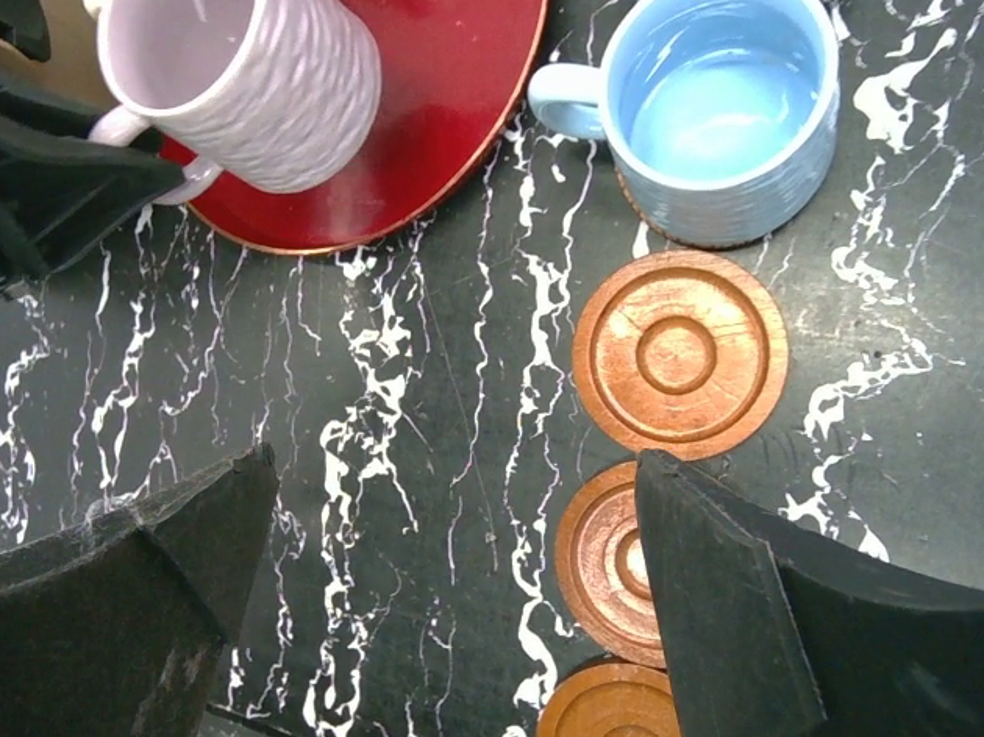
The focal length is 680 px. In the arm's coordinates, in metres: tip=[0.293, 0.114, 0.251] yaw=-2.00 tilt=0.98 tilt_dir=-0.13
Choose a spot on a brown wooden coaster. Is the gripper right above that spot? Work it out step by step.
Brown wooden coaster: at (680, 358)
Where the gripper would land: (641, 432)
Error right in the picture ~ 0.023 m
Error up in the picture ~ 0.039 m
Picture right, in the arm's axes = (cos(yaw), sin(yaw)) = (cos(-2.00), sin(-2.00)) = (-0.416, -0.909)
Picture up, in the arm's axes = (-sin(yaw), cos(yaw)) = (0.909, -0.416)
Move = error right * picture right + error up * picture up = 0.023 * (-0.416, -0.909) + 0.039 * (0.909, -0.416) = (0.026, -0.037) m
Goal = tip + move = (0.293, 0.114) + (0.026, -0.037) = (0.319, 0.077) m
Distance to move = sqrt(0.026**2 + (-0.037)**2) = 0.045 m
Lined up (within 0.02 m)? 0.045 >= 0.02, so no
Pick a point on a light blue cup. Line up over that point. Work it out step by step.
Light blue cup: at (706, 100)
Where the gripper would land: (641, 432)
Error right in the picture ~ 0.039 m
Error up in the picture ~ 0.171 m
Picture right, in the arm's axes = (cos(yaw), sin(yaw)) = (cos(-2.00), sin(-2.00)) = (-0.416, -0.909)
Picture up, in the arm's axes = (-sin(yaw), cos(yaw)) = (0.909, -0.416)
Move = error right * picture right + error up * picture up = 0.039 * (-0.416, -0.909) + 0.171 * (0.909, -0.416) = (0.139, -0.107) m
Goal = tip + move = (0.293, 0.114) + (0.139, -0.107) = (0.432, 0.007) m
Distance to move = sqrt(0.139**2 + (-0.107)**2) = 0.175 m
Lined up to begin with (within 0.02 m)? 0.175 >= 0.02, so no
